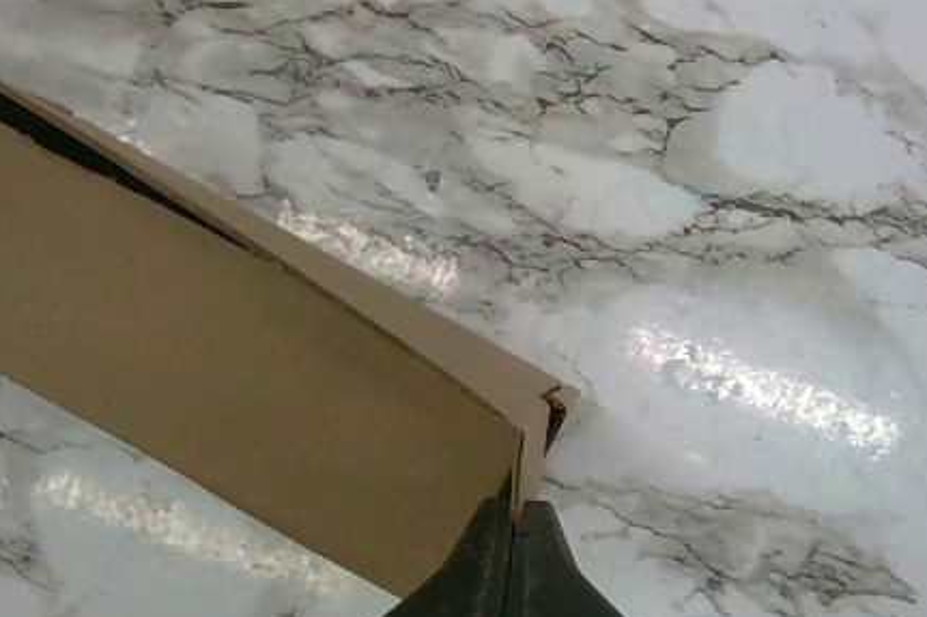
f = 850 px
The cardboard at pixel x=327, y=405 is located 48 mm from the end effector's fingertips.
